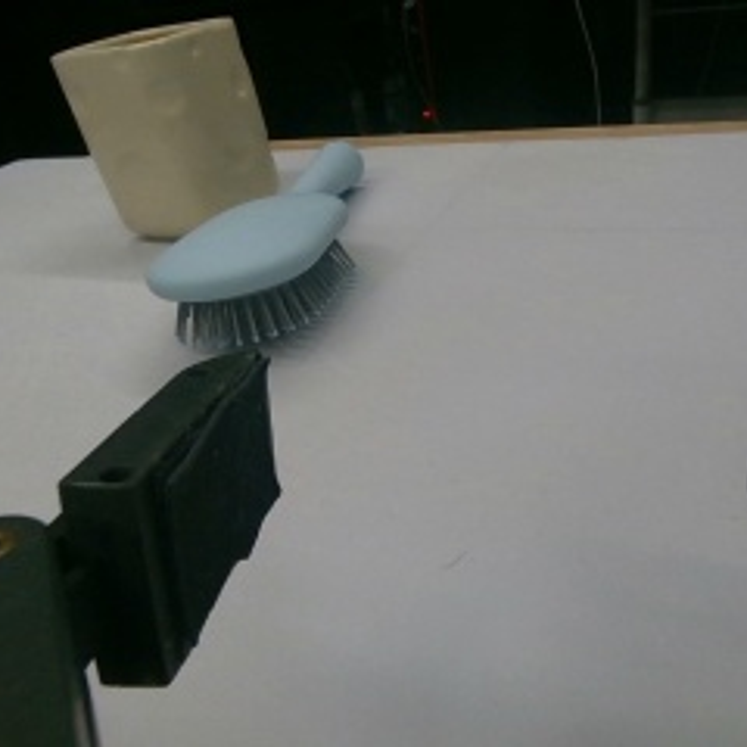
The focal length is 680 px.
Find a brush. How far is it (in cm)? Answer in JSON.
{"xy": [253, 272], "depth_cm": 24.7}
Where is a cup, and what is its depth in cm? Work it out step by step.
Position in the image: (157, 82)
Edge pixels: (92, 153), (257, 98)
Size in the image = √((257 − 92)² + (153 − 98)²) = 174 px
Physical size ≈ 9.7 cm
Depth = focal length × physical size ÷ size in the image = 680 × 9.7 ÷ 174 = 37.9 cm
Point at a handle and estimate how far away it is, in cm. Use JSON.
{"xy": [334, 169], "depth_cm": 40.6}
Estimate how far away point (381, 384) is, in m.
0.250
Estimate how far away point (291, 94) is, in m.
1.781
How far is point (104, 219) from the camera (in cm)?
45.9
